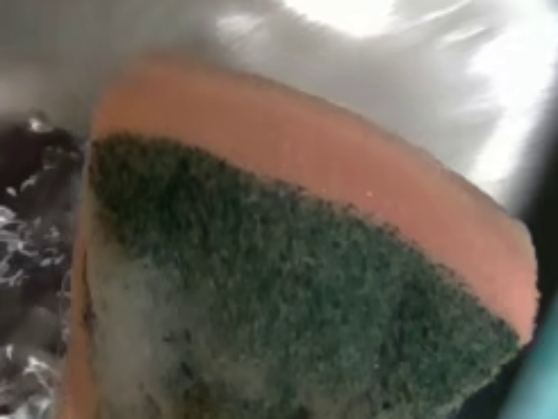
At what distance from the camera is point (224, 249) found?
9.1 cm

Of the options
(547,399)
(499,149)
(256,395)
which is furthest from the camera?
(547,399)

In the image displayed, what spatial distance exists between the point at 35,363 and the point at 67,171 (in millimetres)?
53

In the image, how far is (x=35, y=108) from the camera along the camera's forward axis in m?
0.17

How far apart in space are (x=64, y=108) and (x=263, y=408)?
110 mm

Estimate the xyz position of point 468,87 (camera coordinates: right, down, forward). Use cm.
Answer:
(4.6, -3.0, 18.6)

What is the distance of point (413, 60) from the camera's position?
0.18 meters

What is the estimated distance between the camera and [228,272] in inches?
3.58

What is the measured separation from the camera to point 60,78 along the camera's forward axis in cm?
17.4

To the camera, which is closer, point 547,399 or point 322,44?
point 322,44

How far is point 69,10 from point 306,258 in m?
0.11

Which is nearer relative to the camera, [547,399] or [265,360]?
[265,360]

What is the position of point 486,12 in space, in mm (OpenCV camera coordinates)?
(49, -47, 181)

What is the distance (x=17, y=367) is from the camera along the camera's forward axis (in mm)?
193

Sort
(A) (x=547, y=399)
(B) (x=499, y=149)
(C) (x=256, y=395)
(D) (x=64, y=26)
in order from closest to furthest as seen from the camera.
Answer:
(C) (x=256, y=395) < (D) (x=64, y=26) < (B) (x=499, y=149) < (A) (x=547, y=399)

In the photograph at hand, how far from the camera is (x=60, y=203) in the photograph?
182 millimetres

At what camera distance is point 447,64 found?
184 millimetres

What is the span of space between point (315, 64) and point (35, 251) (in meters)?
0.08

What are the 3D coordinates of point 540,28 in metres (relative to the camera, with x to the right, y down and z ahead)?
(0.063, -0.044, 0.183)

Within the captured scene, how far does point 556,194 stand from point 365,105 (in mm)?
56

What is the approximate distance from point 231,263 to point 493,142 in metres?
0.12

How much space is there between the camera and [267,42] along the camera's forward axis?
0.580ft

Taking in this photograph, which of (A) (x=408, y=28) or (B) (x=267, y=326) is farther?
(A) (x=408, y=28)
